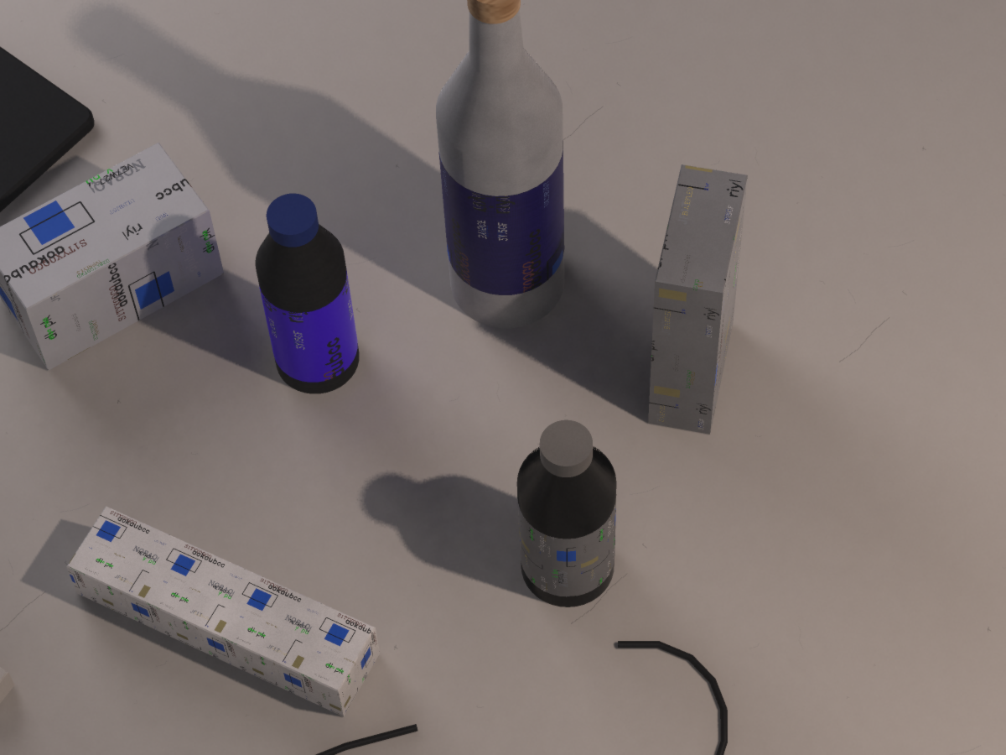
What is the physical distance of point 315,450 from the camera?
1.537 metres

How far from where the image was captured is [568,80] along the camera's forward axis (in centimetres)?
168.4

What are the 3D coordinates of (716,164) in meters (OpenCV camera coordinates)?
(0.145, -0.145, 1.643)

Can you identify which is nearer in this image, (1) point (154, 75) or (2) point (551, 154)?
(2) point (551, 154)

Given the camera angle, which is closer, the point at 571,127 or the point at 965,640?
the point at 965,640

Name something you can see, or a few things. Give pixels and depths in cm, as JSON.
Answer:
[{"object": "box", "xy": [696, 298], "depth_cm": 140.3}]

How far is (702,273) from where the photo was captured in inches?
55.08

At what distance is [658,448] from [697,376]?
0.241 feet

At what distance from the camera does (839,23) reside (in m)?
1.703

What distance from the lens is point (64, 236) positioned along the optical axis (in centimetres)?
153.7

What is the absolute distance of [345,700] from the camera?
1.432 meters

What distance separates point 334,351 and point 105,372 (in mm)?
161

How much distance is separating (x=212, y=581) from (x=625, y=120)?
0.451 m

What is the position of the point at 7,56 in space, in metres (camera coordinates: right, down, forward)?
(-0.347, -0.225, 1.693)

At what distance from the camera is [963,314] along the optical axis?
1576 mm

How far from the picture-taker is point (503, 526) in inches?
59.29

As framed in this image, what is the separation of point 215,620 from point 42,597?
0.413 ft

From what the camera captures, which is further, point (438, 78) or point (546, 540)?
point (438, 78)
